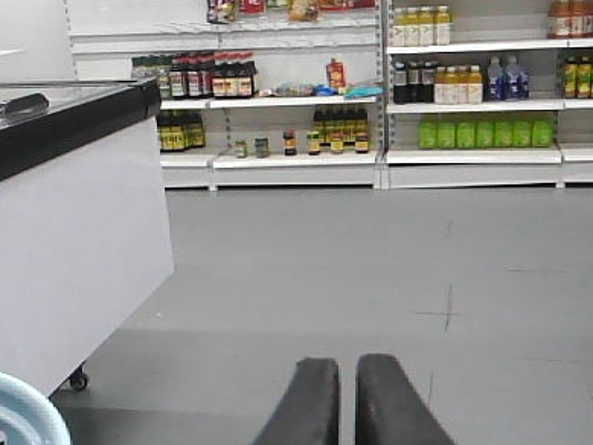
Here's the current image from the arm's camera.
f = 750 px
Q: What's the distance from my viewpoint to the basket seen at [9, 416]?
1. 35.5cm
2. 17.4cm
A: 1. 35.5cm
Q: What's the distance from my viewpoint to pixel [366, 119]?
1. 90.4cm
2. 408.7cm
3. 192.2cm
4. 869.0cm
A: 2. 408.7cm
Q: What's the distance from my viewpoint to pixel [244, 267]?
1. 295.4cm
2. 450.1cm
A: 1. 295.4cm
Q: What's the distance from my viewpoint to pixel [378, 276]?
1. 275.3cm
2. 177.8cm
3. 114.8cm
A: 1. 275.3cm
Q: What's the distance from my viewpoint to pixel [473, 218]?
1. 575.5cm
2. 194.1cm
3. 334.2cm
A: 3. 334.2cm
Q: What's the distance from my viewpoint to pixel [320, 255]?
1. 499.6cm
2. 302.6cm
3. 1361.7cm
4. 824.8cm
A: 2. 302.6cm
